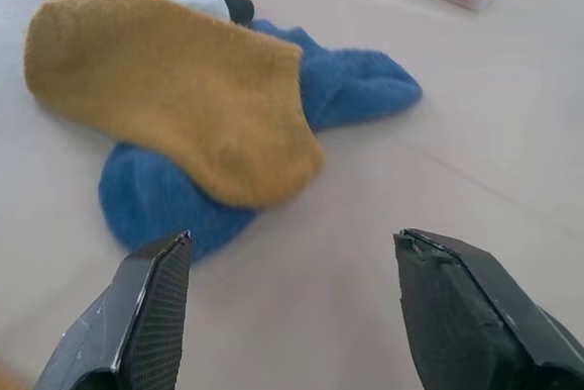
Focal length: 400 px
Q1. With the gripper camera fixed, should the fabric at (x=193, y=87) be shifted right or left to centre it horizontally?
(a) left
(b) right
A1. (b)

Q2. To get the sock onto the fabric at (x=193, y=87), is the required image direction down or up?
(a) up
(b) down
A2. (b)

